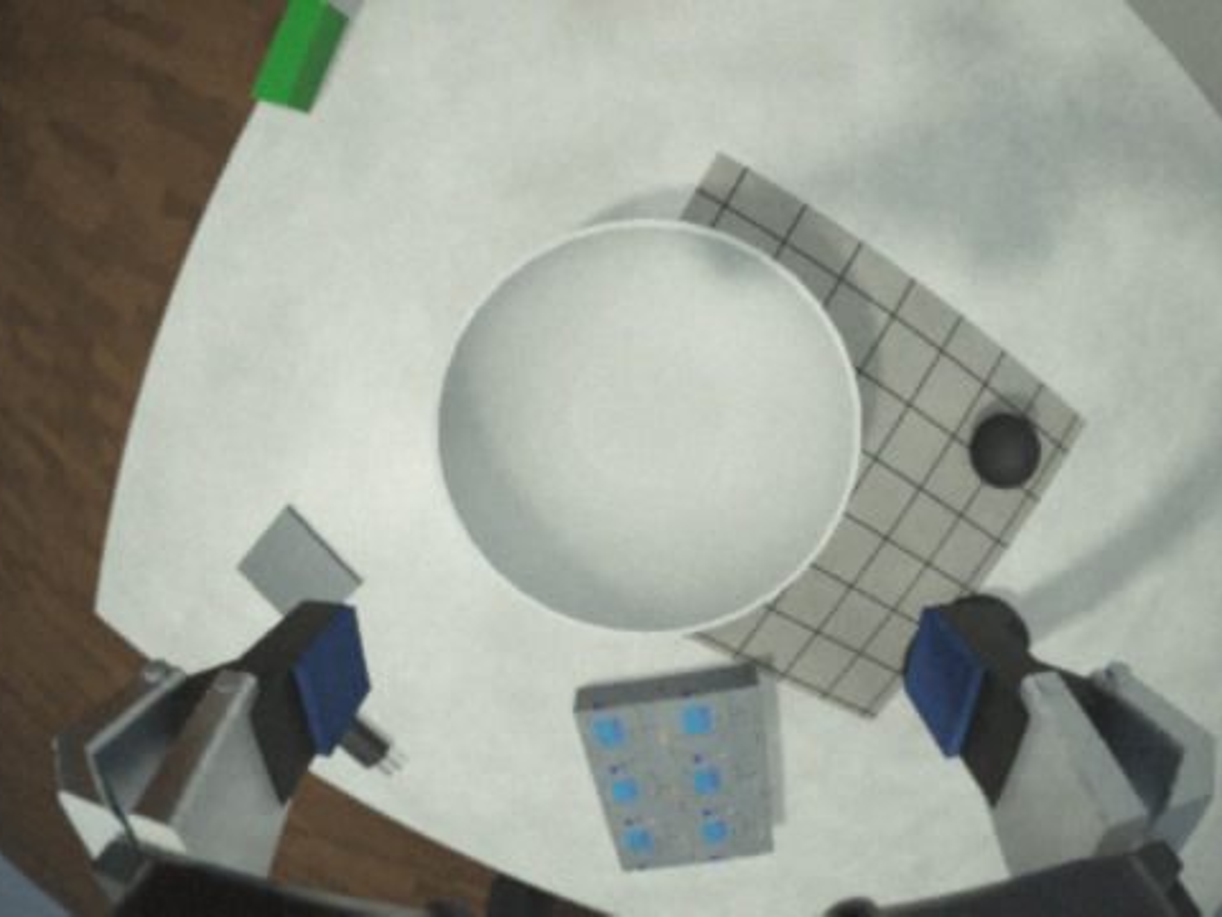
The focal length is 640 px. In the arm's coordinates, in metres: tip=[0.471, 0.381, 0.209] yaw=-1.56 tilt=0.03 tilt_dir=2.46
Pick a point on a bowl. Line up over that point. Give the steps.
Bowl: at (645, 429)
Spot straight below the gripper: (641, 404)
Error right in the picture ≈ 0.002 m
Error up in the picture ≈ -0.013 m
Picture right, in the arm's axes = (cos(yaw), sin(yaw)) = (cos(-1.56), sin(-1.56)) = (0.011, -1.000)
Picture up, in the arm's axes = (-sin(yaw), cos(yaw)) = (1.000, 0.011)
Move = error right * picture right + error up * picture up = 0.002 * (0.011, -1.000) + (-0.013) * (1.000, 0.011) = (-0.013, -0.002) m
Goal = tip + move = (0.471, 0.381) + (-0.013, -0.002) = (0.458, 0.379) m
Length of the move = sqrt((-0.013)^2 + (-0.002)^2) = 0.013 m
Lined up already (within 0.02 m)? 0.013 < 0.02, so yes
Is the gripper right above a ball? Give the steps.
Ball: at (1004, 452)
Spot straight below the gripper: (641, 404)
Error right in the picture ≈ 0.191 m
Error up in the picture ≈ -0.014 m
Picture right, in the arm's axes = (cos(yaw), sin(yaw)) = (cos(-1.56), sin(-1.56)) = (0.011, -1.000)
Picture up, in the arm's axes = (-sin(yaw), cos(yaw)) = (1.000, 0.011)
Move = error right * picture right + error up * picture up = 0.191 * (0.011, -1.000) + (-0.014) * (1.000, 0.011) = (-0.012, -0.191) m
Goal = tip + move = (0.471, 0.381) + (-0.012, -0.191) = (0.459, 0.190) m
Length of the move = sqrt((-0.012)^2 + (-0.191)^2) = 0.191 m
Lined up (within 0.02 m)? 0.191 >= 0.02, so no
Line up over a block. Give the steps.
Block: at (301, 54)
Spot straight below the gripper: (641, 404)
Error right in the picture ≈ -0.174 m
Error up in the picture ≈ 0.195 m
Picture right, in the arm's axes = (cos(yaw), sin(yaw)) = (cos(-1.56), sin(-1.56)) = (0.011, -1.000)
Picture up, in the arm's axes = (-sin(yaw), cos(yaw)) = (1.000, 0.011)
Move = error right * picture right + error up * picture up = -0.174 * (0.011, -1.000) + 0.195 * (1.000, 0.011) = (0.193, 0.176) m
Goal = tip + move = (0.471, 0.381) + (0.193, 0.176) = (0.664, 0.557) m
Length of the move = sqrt(0.193^2 + 0.176^2) = 0.261 m
Lined up already (within 0.02 m)? 0.261 >= 0.02, so no
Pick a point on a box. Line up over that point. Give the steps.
Box: at (681, 765)
Spot straight below the gripper: (641, 404)
Error right in the picture ≈ 0.028 m
Error up in the picture ≈ -0.223 m
Picture right, in the arm's axes = (cos(yaw), sin(yaw)) = (cos(-1.56), sin(-1.56)) = (0.011, -1.000)
Picture up, in the arm's axes = (-sin(yaw), cos(yaw)) = (1.000, 0.011)
Move = error right * picture right + error up * picture up = 0.028 * (0.011, -1.000) + (-0.223) * (1.000, 0.011) = (-0.223, -0.030) m
Goal = tip + move = (0.471, 0.381) + (-0.223, -0.030) = (0.248, 0.351) m
Length of the move = sqrt((-0.223)^2 + (-0.030)^2) = 0.225 m
Lined up already (within 0.02 m)? 0.225 >= 0.02, so no
